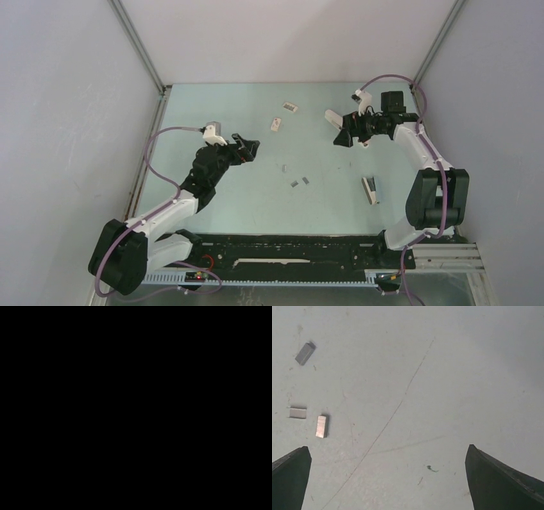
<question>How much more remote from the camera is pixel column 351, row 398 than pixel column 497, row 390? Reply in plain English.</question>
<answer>Close to 50 mm.</answer>
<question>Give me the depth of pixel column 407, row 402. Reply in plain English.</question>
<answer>Around 300 mm.</answer>
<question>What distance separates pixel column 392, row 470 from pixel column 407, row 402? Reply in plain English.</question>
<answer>Just about 78 mm.</answer>
